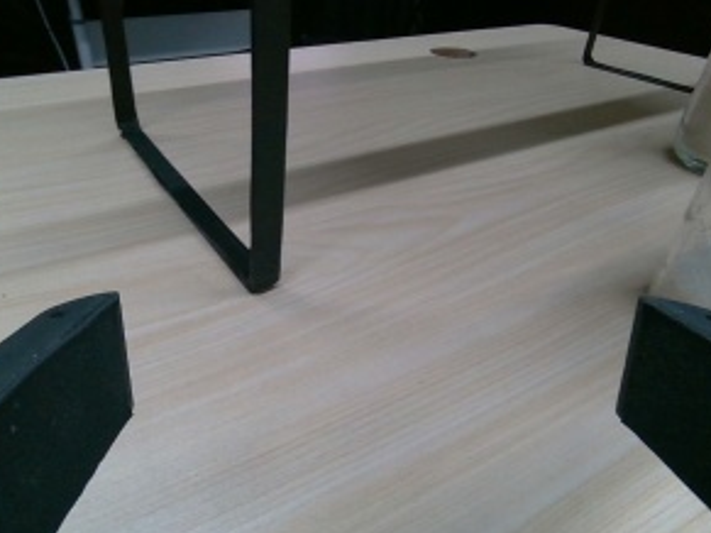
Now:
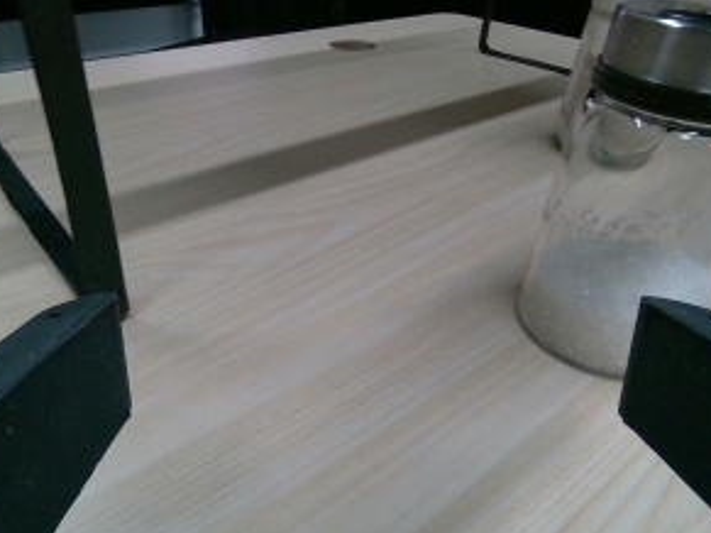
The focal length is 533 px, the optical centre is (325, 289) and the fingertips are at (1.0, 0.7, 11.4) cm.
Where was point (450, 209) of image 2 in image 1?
[564, 212]
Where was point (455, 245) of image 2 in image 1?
[572, 246]
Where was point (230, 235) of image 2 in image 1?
[357, 222]
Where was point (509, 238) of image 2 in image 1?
[630, 243]
